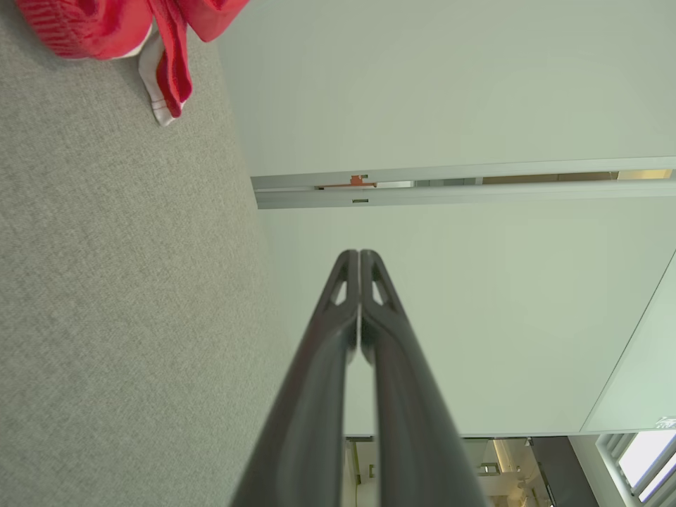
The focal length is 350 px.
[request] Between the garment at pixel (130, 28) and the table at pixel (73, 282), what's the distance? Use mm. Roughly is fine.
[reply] 123
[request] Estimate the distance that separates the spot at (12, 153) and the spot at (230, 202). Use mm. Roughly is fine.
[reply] 210
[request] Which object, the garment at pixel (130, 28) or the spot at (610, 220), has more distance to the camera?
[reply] spot at (610, 220)
